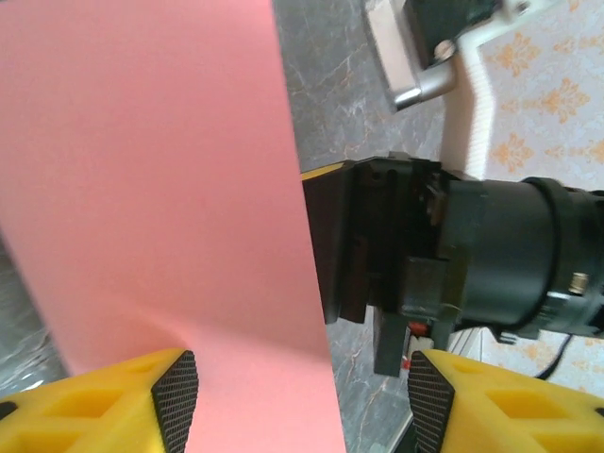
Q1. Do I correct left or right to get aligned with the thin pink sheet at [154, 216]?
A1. Left

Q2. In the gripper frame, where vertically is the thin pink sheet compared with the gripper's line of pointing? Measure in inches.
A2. Up: 1.5 inches

